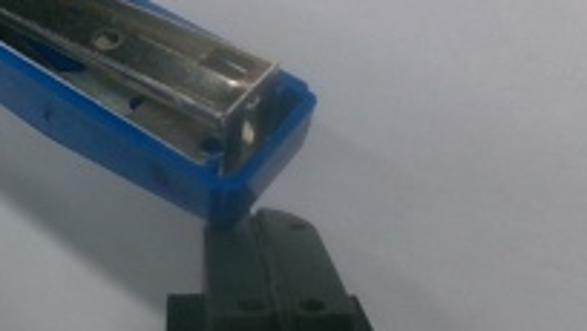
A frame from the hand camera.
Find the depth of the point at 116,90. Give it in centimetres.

9.3 centimetres

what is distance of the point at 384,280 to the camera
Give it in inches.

4.7 inches

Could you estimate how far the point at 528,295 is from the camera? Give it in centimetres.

12.4 centimetres

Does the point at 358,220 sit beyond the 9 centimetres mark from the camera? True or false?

True

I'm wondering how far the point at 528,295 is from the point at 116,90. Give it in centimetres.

8.5 centimetres

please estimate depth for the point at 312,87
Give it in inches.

5.8 inches

